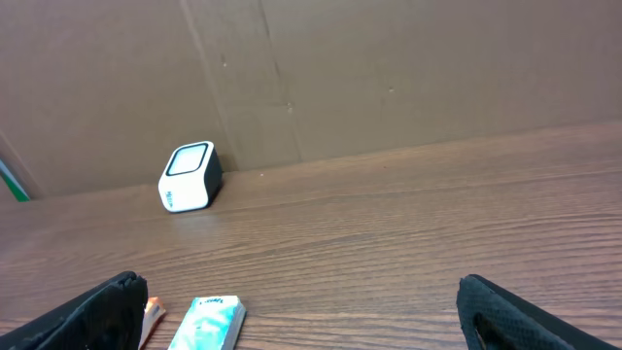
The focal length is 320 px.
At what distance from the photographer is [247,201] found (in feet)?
1.815

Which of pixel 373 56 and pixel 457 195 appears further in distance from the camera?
pixel 373 56

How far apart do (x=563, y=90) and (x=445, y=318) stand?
0.459 meters

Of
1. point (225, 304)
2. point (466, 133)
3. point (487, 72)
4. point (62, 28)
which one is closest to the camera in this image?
point (225, 304)

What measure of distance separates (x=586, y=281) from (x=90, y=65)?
0.854m

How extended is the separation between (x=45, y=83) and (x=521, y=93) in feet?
3.147

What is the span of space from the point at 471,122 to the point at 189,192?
1.693 ft

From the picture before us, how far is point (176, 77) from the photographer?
0.625 meters

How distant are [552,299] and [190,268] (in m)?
0.397

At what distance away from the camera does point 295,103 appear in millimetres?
603

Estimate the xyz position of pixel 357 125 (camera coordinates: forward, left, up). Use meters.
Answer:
(0.601, -0.093, 0.091)

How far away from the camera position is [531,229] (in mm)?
340

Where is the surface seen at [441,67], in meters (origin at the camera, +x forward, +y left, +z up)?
(0.526, -0.224, 0.178)

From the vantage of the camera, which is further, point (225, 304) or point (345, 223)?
point (345, 223)

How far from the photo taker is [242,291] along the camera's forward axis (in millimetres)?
359

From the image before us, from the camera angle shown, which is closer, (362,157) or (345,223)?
(345,223)

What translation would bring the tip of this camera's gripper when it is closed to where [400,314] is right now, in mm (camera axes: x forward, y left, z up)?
(192, -85, -94)

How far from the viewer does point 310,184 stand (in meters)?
0.555

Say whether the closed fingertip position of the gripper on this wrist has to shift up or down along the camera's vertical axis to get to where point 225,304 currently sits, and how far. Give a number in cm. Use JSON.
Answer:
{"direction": "down", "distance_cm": 9.4}

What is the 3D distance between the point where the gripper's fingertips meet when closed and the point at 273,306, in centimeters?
25.8

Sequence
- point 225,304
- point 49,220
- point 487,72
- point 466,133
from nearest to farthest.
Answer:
point 225,304, point 487,72, point 466,133, point 49,220

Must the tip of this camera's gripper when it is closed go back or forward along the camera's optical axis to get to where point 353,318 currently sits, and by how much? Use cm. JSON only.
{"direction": "forward", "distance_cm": 20.0}

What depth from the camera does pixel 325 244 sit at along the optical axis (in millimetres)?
401

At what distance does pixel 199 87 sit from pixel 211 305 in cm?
45.1

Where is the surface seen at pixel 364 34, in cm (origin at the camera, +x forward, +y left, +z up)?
(52.4, -9.5, 23.2)

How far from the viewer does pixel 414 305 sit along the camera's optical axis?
0.291 m

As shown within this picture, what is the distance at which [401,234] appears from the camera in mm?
382
